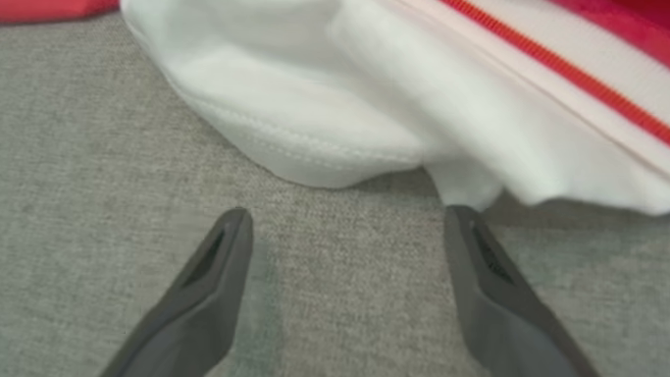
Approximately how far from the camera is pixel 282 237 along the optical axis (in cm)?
10.7

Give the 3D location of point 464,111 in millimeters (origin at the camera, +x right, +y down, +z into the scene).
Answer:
(21, -13, 79)

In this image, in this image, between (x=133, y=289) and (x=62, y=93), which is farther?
(x=62, y=93)

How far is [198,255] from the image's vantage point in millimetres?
90

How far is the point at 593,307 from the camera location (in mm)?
87

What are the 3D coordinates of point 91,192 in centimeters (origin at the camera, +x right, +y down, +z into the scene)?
(-6.4, 0.1, 12.6)

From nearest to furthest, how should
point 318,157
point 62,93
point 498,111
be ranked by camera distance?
point 498,111 → point 318,157 → point 62,93

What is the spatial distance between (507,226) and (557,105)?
0.082 ft

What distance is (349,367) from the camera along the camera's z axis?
0.305 feet

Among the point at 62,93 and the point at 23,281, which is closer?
the point at 23,281

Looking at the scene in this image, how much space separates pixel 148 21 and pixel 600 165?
3.73 inches

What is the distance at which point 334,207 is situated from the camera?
0.351ft

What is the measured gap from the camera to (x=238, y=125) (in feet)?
0.34

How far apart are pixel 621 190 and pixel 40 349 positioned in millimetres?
127

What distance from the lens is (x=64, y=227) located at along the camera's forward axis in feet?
0.41

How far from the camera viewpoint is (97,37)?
0.15 m

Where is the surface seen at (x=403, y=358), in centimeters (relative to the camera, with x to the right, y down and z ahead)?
(1.3, 3.2, 9.1)

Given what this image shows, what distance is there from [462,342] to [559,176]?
36 millimetres

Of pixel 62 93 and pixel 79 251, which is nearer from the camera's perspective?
pixel 79 251

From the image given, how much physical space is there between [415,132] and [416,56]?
0.047 ft

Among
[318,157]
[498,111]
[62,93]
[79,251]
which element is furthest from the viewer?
[62,93]

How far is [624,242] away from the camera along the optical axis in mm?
90
